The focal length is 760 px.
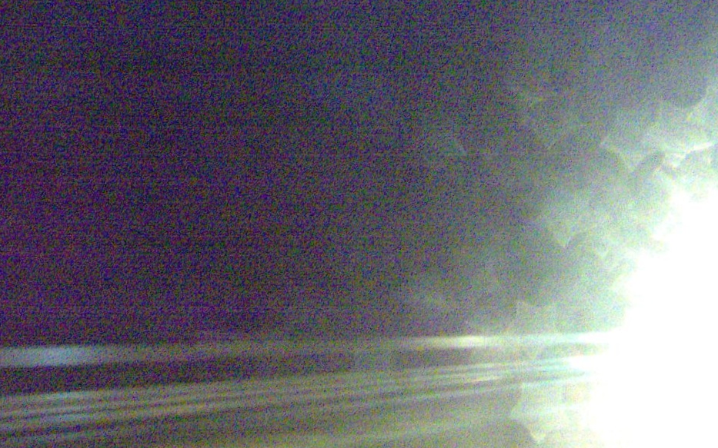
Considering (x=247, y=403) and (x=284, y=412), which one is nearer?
(x=247, y=403)

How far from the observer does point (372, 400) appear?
33.0ft

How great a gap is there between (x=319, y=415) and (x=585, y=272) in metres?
16.3

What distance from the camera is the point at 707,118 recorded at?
31672mm

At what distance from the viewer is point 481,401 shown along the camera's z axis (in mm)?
11638

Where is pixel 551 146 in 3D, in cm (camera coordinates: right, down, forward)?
(490, -188, 2052)

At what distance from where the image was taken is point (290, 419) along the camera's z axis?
9.23 m

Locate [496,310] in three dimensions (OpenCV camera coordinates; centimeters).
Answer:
(341, 211, 1927)

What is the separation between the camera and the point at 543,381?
13.5m

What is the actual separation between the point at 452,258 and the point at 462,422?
35.8 ft

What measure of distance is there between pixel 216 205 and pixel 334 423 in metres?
6.22

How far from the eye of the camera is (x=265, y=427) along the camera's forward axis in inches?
346

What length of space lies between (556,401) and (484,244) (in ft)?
31.7

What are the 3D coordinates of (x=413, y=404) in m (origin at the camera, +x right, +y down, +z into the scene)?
(0.80, 2.54, 11.06)

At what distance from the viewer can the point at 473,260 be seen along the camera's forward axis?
2001cm

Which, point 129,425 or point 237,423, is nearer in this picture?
point 129,425

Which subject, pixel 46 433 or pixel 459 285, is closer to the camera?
pixel 46 433

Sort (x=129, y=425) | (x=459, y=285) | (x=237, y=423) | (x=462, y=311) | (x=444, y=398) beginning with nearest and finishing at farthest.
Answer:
(x=129, y=425)
(x=237, y=423)
(x=444, y=398)
(x=459, y=285)
(x=462, y=311)

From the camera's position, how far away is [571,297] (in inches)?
885

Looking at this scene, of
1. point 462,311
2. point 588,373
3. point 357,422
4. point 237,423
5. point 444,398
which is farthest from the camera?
point 462,311

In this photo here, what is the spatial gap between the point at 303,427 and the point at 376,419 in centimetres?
116

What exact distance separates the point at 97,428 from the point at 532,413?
6754mm

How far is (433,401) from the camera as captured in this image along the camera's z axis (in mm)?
11426
